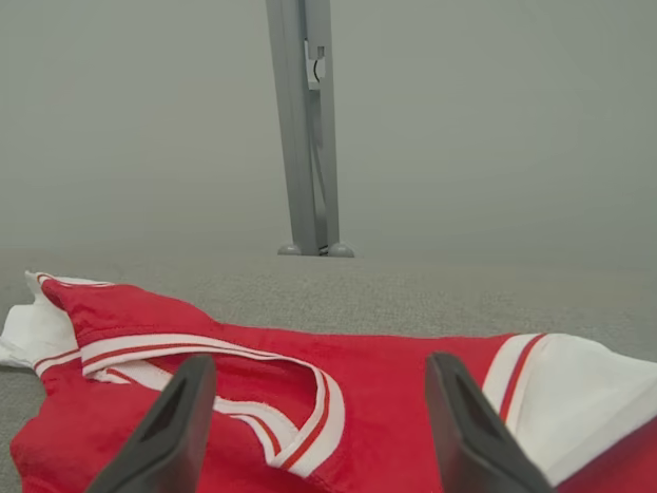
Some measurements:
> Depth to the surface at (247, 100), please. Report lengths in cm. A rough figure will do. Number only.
71
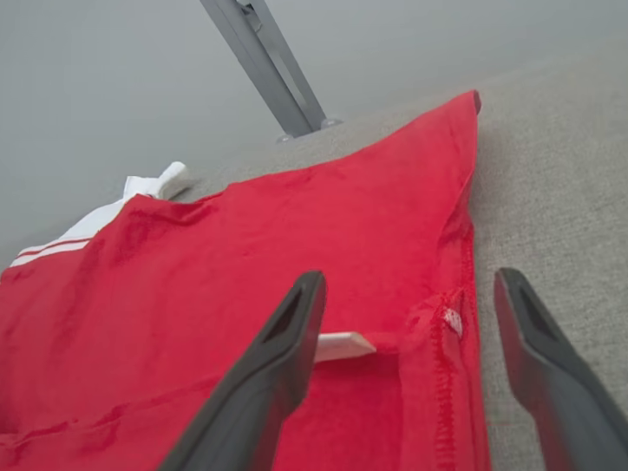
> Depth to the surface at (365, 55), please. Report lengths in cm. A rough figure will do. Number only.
58
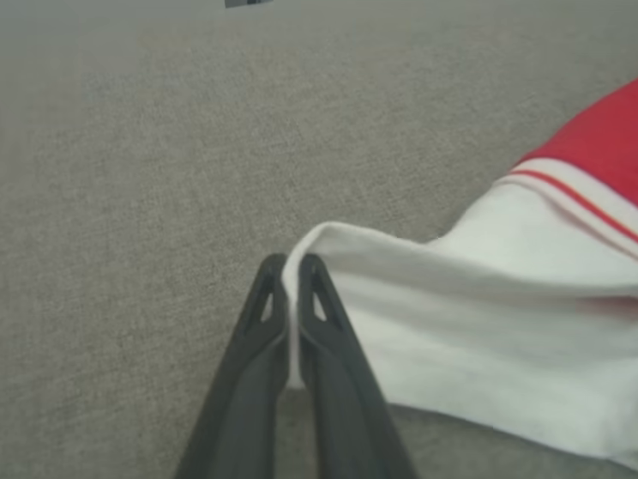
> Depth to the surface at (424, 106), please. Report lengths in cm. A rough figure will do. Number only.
21
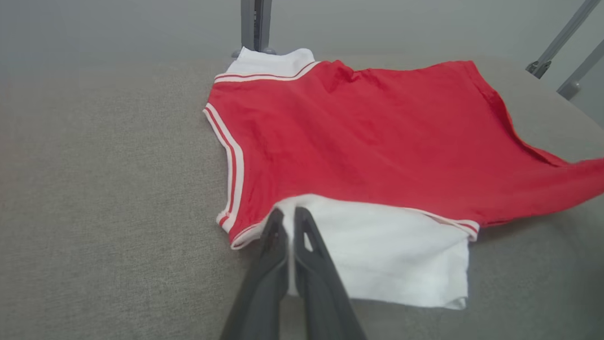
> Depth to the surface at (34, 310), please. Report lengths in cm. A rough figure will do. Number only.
18
